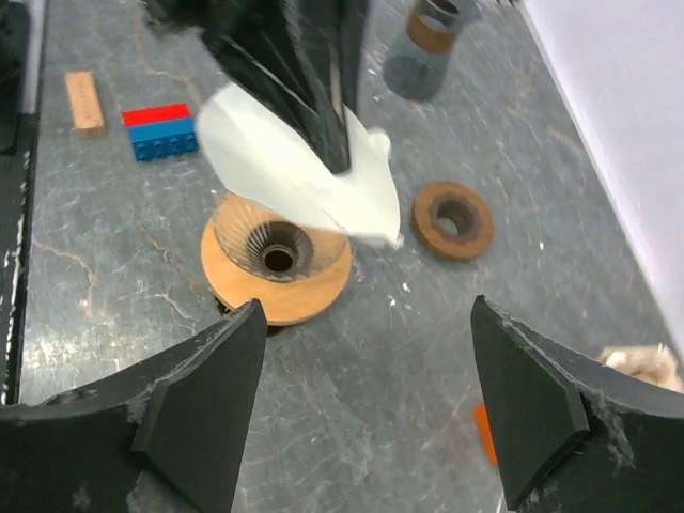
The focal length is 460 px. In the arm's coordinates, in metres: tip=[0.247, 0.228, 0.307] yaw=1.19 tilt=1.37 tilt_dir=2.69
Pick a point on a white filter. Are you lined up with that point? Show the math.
White filter: at (269, 168)
Going straight down, the gripper lands at: (267, 425)
Offset right in the image ≈ -0.033 m
Offset up in the image ≈ 0.089 m
Image right, in the arm's axes = (cos(yaw), sin(yaw)) = (cos(1.19), sin(1.19)) = (0.372, 0.928)
Image up, in the arm's axes = (-sin(yaw), cos(yaw)) = (-0.928, 0.372)
Move = offset right × image right + offset up × image up = -0.033 × (0.372, 0.928) + 0.089 × (-0.928, 0.372) = (-0.095, 0.002) m
Target = tip + move = (0.247, 0.228) + (-0.095, 0.002) = (0.152, 0.230) m
Length of the move = √((-0.095)² + 0.002²) = 0.095 m
Lined up (within 0.02 m)? 0.095 ≥ 0.02, so no
